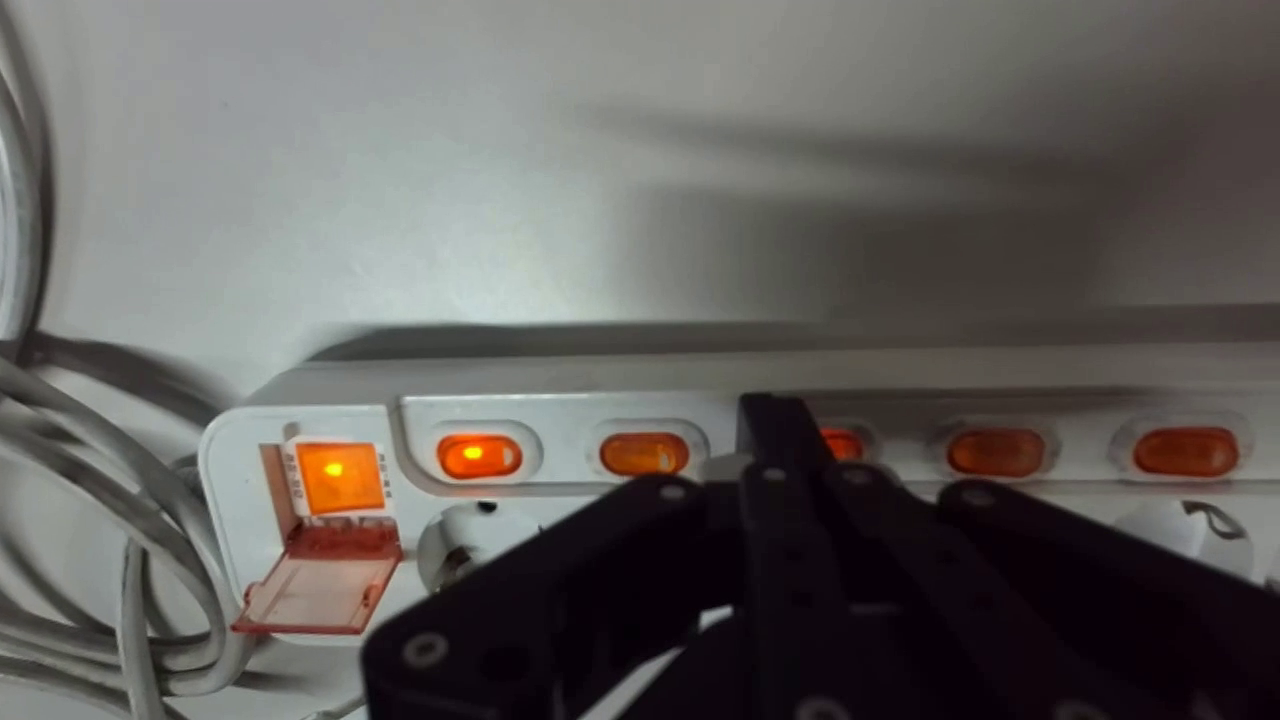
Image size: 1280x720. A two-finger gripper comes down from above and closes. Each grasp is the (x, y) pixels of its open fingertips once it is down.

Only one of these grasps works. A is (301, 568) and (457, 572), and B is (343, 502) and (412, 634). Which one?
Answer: B

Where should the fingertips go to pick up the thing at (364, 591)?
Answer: [[332, 488], [340, 658]]

